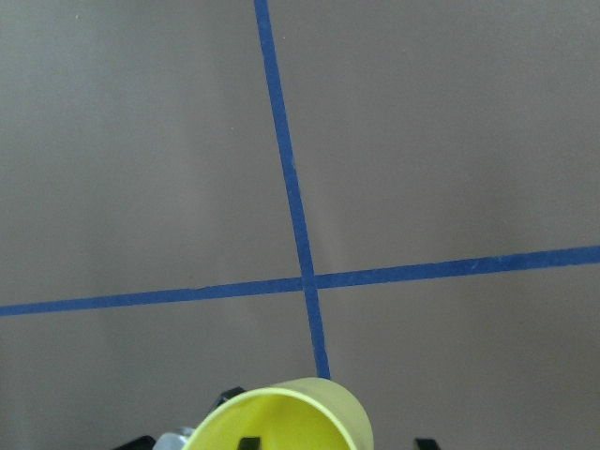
The range from the camera to the spot at pixel (x=453, y=50) is 10.1in.
The 3D distance between the spot at pixel (x=14, y=273) and the spot at pixel (x=52, y=204) comes to 3.2in.
Depth-wise, the spot at pixel (x=195, y=100) exceeds the spot at pixel (x=472, y=276) by 2.4in.
